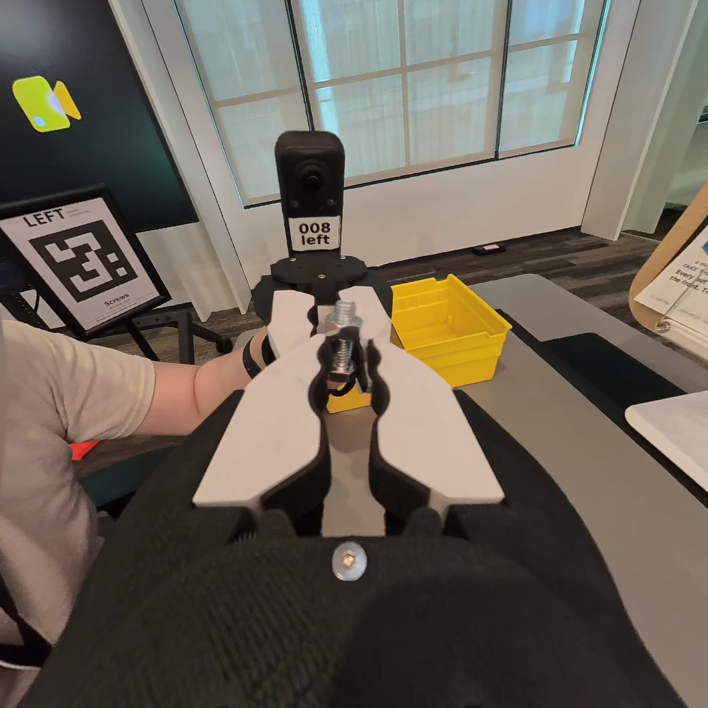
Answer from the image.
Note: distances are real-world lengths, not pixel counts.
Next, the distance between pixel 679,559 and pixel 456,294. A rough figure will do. around 42 cm
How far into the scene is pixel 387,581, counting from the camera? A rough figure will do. around 5 cm
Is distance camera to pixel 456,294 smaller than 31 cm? nope
